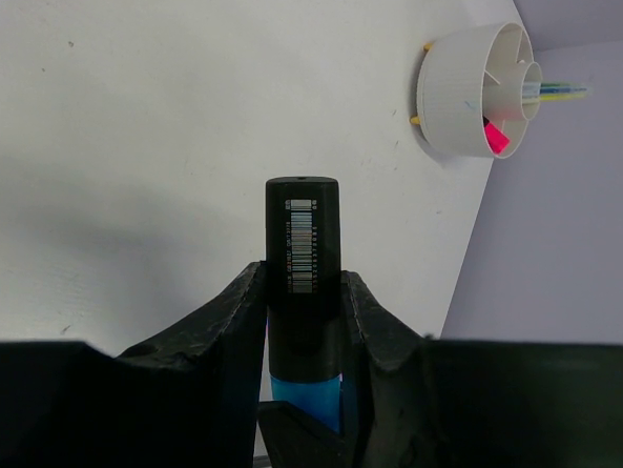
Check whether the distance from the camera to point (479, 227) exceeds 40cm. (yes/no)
Yes.

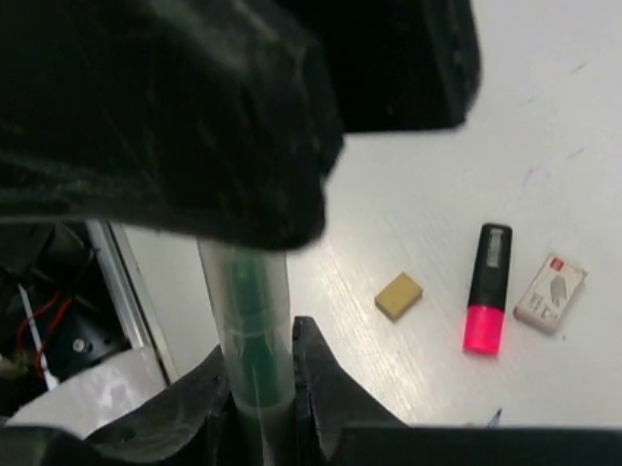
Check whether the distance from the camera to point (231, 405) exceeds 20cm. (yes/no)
No.

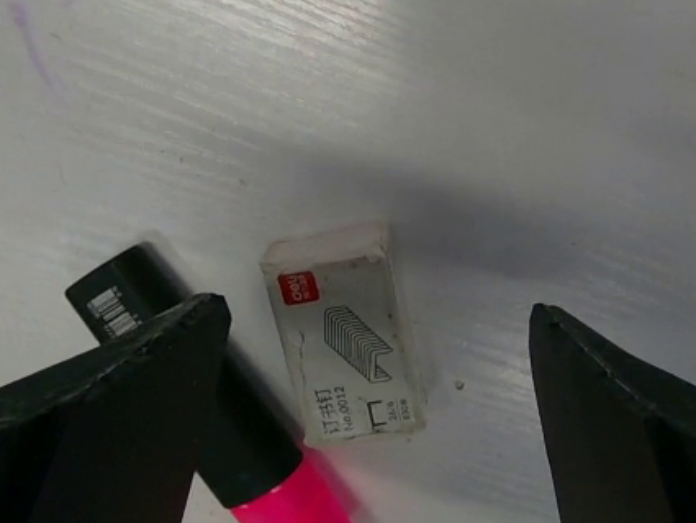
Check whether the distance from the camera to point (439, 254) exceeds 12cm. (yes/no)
Yes.

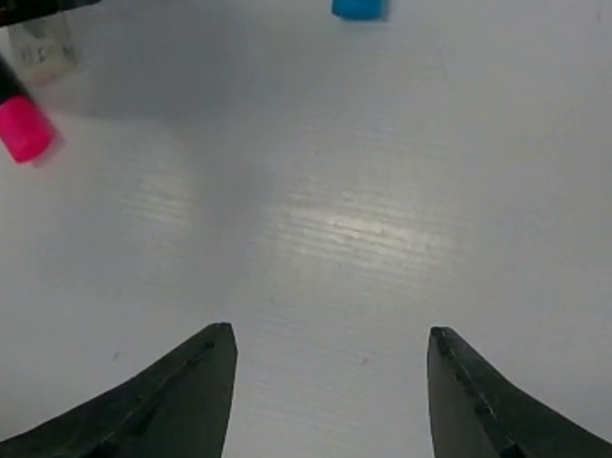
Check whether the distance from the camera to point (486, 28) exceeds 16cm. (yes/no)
Yes.

